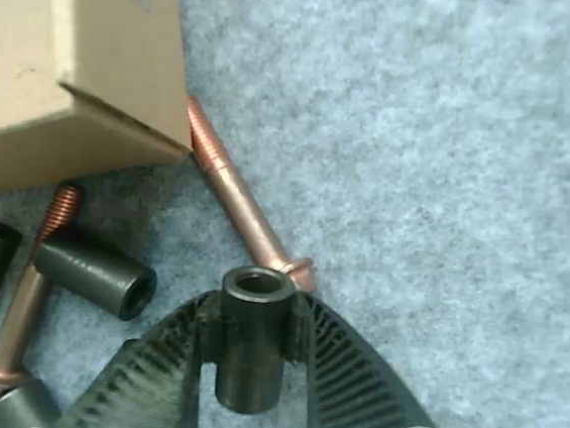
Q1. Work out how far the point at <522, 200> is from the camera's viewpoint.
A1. Roughly 126 mm

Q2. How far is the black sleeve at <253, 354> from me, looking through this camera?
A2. Roughly 111 mm

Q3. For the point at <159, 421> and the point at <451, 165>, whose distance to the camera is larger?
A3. The point at <451, 165>

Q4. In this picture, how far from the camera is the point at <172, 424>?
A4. Roughly 78 mm

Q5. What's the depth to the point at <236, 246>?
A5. Roughly 144 mm

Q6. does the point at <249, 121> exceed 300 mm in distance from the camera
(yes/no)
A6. No

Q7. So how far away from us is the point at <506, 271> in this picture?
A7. Roughly 126 mm

